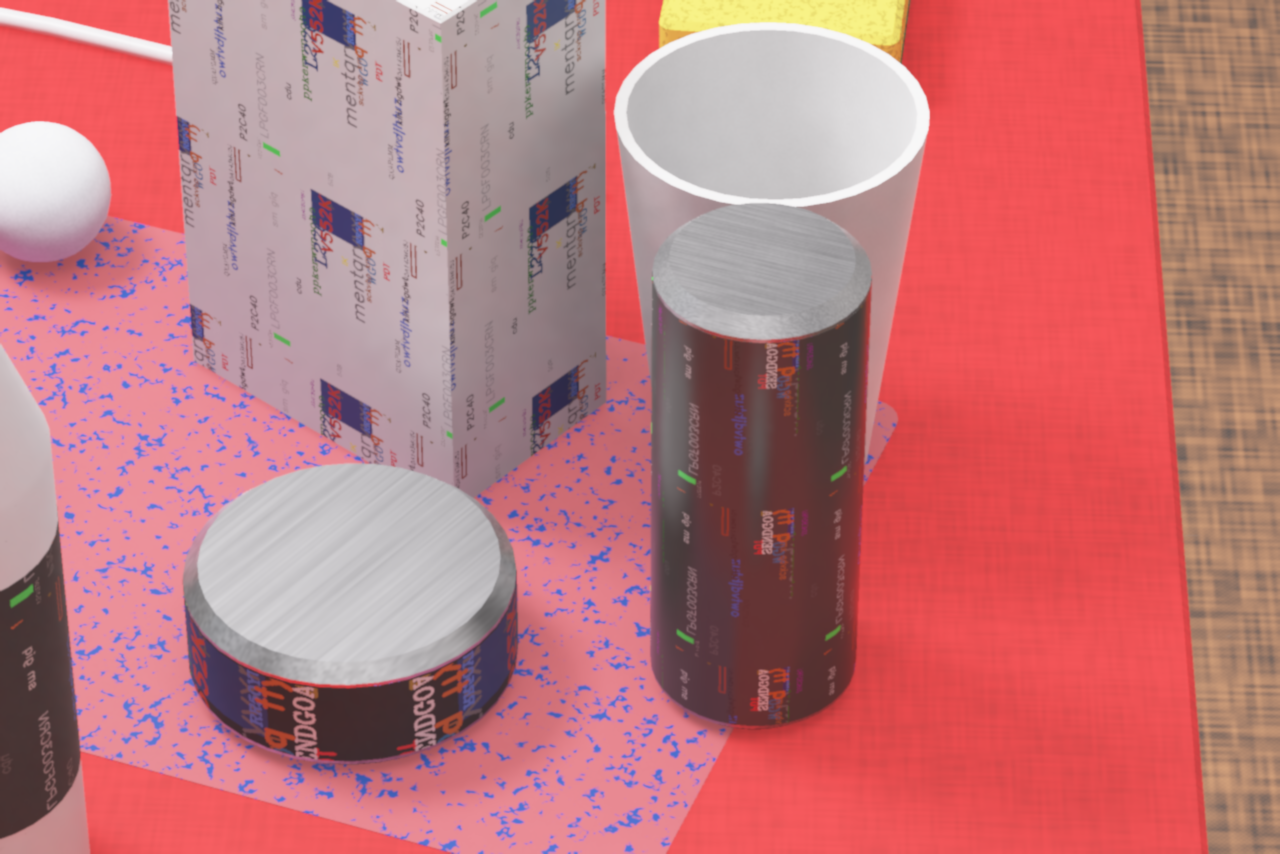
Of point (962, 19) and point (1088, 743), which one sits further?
point (962, 19)

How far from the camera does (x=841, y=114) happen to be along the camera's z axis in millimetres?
1295

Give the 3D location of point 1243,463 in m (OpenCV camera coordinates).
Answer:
(0.329, 0.020, 2.658)

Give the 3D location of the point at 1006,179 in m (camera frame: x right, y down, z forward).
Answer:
(0.107, -0.072, 1.426)

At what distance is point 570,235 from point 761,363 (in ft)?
0.474

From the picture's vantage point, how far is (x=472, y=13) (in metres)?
1.216

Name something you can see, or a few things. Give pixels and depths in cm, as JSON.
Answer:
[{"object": "ball", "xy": [50, 192], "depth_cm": 136.7}]

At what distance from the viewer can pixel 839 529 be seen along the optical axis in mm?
1207

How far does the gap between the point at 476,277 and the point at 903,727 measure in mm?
161

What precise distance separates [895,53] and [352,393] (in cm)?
22.4

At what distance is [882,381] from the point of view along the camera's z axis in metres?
1.353

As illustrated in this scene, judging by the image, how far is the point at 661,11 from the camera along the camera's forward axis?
1.492 m

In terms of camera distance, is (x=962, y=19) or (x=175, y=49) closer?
(x=175, y=49)

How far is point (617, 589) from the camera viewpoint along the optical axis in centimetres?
128.5

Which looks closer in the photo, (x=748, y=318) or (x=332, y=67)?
(x=748, y=318)

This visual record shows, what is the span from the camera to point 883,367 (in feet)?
4.280

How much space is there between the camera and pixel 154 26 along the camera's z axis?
1.485 meters

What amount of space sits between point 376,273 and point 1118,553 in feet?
0.691
